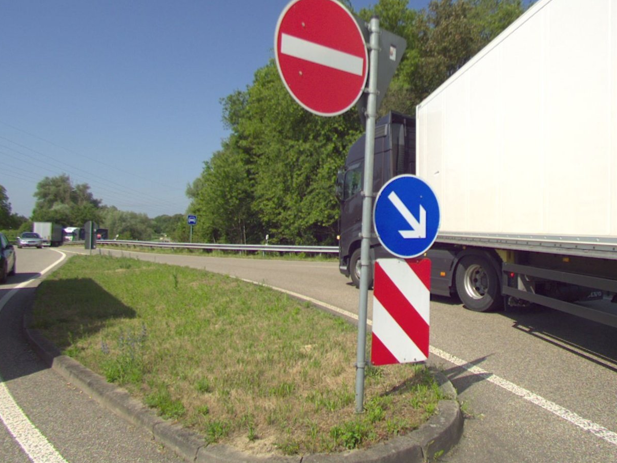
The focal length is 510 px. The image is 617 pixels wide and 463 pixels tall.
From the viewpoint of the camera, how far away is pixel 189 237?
157 feet

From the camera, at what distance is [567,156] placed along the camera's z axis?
5365 mm

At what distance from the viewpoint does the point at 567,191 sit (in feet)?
17.6

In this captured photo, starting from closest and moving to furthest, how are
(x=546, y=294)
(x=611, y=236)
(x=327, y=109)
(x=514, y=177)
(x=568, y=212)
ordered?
(x=327, y=109)
(x=611, y=236)
(x=568, y=212)
(x=514, y=177)
(x=546, y=294)

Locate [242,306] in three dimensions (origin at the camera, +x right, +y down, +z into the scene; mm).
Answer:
(-1098, 1233, 8780)

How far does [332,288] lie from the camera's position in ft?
40.9

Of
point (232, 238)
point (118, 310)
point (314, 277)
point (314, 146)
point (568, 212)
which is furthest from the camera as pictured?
point (232, 238)

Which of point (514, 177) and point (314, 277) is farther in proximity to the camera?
point (314, 277)

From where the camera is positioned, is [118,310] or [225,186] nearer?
[118,310]

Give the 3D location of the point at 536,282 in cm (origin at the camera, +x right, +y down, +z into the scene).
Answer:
(343, 74, 747)

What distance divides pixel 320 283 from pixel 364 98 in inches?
405

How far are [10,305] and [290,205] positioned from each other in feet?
76.8

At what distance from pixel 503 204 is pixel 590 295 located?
1976mm

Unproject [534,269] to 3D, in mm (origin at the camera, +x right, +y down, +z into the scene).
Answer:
(3322, 550, 7274)

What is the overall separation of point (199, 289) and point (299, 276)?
516 cm

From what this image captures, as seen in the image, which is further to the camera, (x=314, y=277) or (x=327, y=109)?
(x=314, y=277)

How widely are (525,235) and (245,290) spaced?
237 inches

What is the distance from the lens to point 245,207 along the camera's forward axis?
135 ft

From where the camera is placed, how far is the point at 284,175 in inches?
1340

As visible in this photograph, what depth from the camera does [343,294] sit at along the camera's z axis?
11518 millimetres

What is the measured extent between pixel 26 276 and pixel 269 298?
12021 mm

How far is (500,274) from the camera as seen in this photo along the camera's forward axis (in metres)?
8.23

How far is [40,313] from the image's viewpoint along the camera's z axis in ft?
28.5
